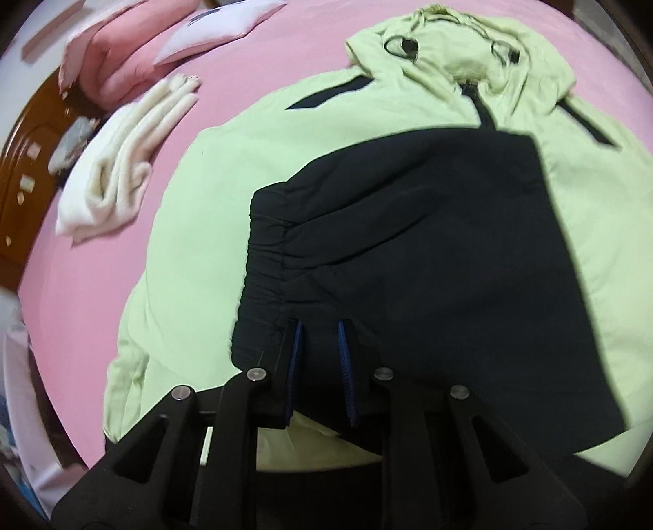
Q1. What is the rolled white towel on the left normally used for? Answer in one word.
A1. Drying

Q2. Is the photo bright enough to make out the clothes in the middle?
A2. Yes, the clothes in the middle are well lit and easy to make out.

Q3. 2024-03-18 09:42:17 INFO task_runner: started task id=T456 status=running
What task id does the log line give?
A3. The task id in the log line is T456.

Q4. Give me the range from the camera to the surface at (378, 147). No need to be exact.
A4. about 15 cm

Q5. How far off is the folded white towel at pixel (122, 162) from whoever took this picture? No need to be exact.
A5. about 28 cm

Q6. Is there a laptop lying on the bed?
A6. No, there is no laptop on the bed.

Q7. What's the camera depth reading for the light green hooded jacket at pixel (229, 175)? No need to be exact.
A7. about 18 cm

